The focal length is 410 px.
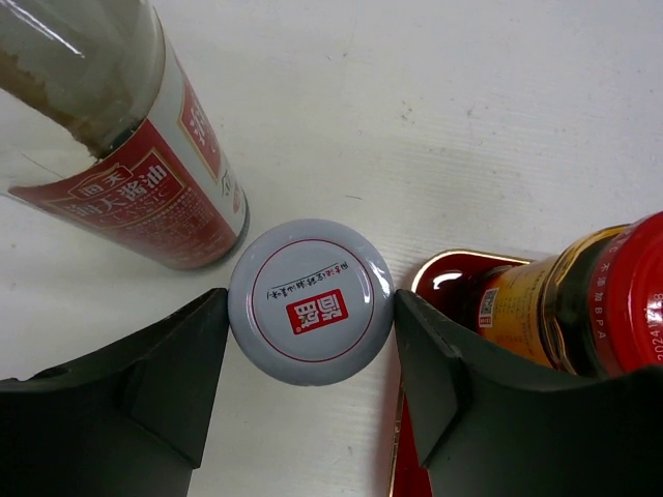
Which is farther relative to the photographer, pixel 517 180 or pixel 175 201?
pixel 517 180

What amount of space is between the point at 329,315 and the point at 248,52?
0.211m

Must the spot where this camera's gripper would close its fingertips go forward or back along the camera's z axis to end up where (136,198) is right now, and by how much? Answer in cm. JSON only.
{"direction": "back", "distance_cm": 3.3}

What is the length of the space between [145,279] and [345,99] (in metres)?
0.170

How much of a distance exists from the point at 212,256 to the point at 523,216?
19.4cm

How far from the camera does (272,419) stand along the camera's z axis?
9.00 inches

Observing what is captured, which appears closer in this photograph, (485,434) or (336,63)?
(485,434)

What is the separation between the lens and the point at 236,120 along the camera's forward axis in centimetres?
26.0

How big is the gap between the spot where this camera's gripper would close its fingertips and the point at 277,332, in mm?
19

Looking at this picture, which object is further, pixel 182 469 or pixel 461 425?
pixel 182 469

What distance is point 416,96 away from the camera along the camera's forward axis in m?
0.270

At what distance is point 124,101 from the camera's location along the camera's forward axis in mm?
89

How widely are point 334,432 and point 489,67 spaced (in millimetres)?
259

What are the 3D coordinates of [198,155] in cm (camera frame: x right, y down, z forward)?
(-4.1, -3.2, 13.2)

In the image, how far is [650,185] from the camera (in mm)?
266

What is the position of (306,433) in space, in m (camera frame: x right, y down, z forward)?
(-0.010, 0.102, 0.228)

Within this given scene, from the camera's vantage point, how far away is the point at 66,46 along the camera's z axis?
0.076 metres

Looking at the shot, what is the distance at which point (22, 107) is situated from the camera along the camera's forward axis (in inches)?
3.06

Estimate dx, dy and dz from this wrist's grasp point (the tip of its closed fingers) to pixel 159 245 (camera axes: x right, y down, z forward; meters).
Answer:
(-0.062, -0.020, 0.012)

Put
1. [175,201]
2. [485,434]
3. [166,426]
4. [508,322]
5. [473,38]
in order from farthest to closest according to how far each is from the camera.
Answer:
1. [473,38]
2. [508,322]
3. [175,201]
4. [166,426]
5. [485,434]

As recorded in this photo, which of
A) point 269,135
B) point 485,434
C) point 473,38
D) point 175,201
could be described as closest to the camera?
point 485,434

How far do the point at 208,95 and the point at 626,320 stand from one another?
0.252 m

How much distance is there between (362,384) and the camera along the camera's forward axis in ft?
0.769

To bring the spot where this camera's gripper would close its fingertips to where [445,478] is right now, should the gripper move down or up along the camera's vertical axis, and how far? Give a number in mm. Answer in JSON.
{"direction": "down", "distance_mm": 34}

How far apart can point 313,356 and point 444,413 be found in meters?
0.056

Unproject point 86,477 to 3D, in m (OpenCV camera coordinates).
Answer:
(-0.039, 0.036, 0.065)

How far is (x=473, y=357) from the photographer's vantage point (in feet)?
0.274
